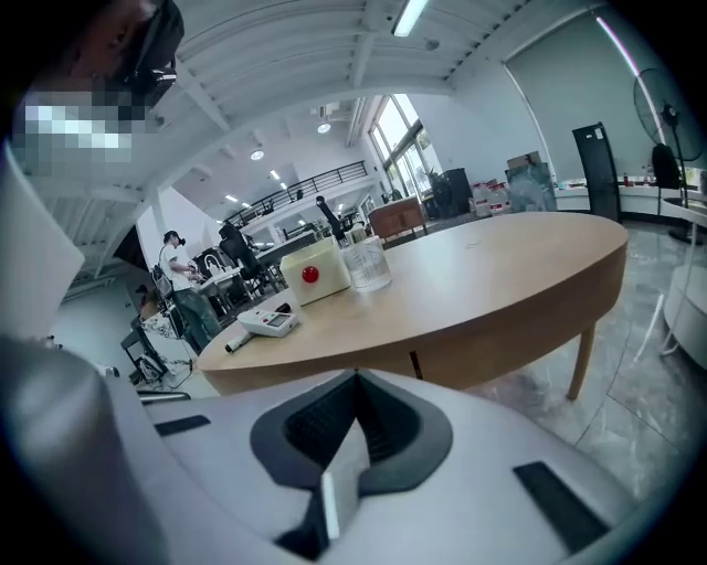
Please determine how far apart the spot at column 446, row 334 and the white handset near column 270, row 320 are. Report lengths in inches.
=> 9.2 inches.
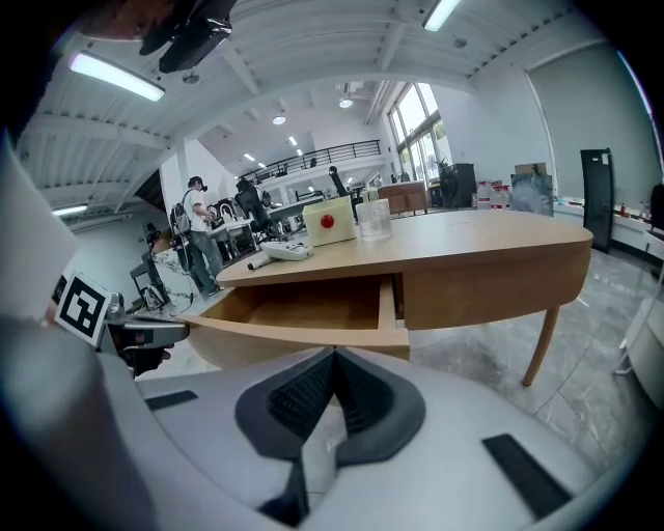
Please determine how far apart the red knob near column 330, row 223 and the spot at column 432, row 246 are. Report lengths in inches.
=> 8.5 inches.
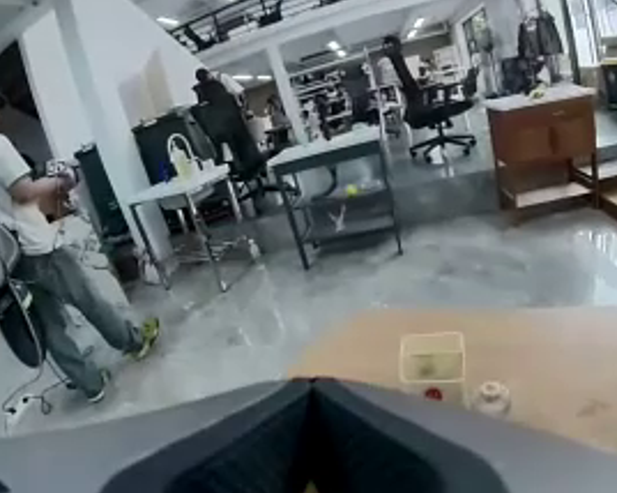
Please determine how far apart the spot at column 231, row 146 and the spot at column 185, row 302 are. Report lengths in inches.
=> 48.4 inches.
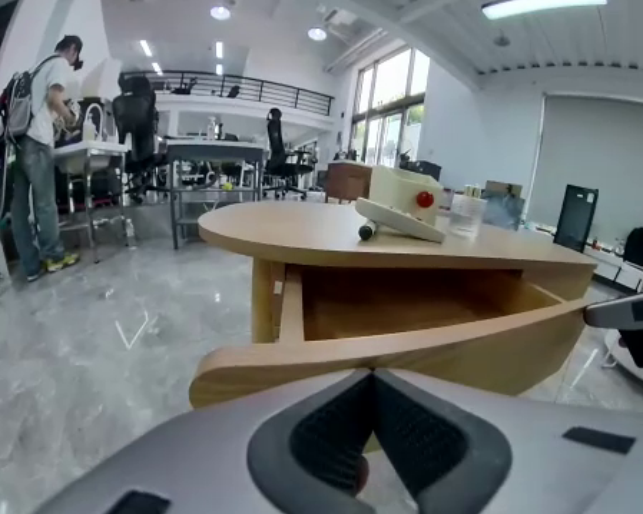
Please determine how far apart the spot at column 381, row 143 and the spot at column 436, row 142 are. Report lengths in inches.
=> 83.2 inches.
